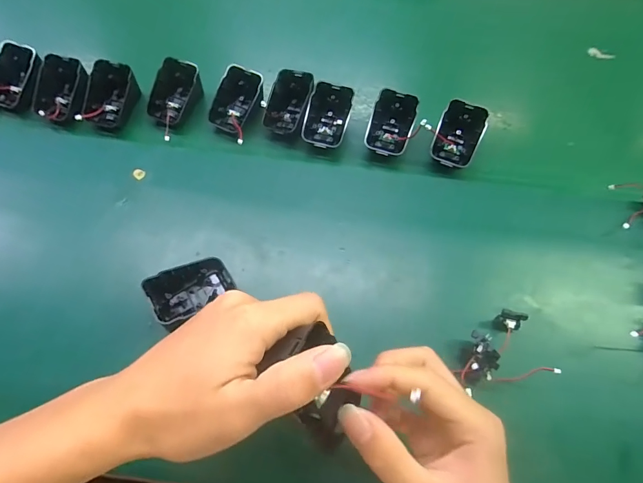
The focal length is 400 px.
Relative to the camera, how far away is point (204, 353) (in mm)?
191

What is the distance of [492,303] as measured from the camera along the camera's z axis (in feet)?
1.166

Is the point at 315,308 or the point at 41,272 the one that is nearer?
the point at 315,308

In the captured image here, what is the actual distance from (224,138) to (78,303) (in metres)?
0.217

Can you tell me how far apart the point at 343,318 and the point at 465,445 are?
0.156 m

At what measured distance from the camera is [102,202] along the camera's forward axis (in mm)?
389

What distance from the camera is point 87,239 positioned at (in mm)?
379

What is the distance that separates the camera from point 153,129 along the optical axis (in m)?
0.430

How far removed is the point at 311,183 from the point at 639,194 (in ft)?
1.065

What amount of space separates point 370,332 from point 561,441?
0.170 metres

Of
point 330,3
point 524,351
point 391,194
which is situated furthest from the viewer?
point 330,3

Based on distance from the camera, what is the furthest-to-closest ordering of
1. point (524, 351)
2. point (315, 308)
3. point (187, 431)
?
point (524, 351)
point (315, 308)
point (187, 431)

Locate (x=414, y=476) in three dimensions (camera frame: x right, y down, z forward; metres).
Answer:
(0.048, 0.120, 0.203)

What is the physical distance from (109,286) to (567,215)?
1.491ft

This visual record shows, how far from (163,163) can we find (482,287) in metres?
0.340

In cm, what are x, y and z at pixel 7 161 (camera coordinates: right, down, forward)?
(-32.9, -8.4, 41.5)

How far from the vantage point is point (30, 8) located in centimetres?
80.7

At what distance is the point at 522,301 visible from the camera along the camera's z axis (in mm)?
358

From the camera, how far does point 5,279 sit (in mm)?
371

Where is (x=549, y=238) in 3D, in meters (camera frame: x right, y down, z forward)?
(0.234, -0.003, 0.404)

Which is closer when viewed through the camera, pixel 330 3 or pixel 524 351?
pixel 524 351

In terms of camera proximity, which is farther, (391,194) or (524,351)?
(391,194)

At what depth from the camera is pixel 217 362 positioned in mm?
187
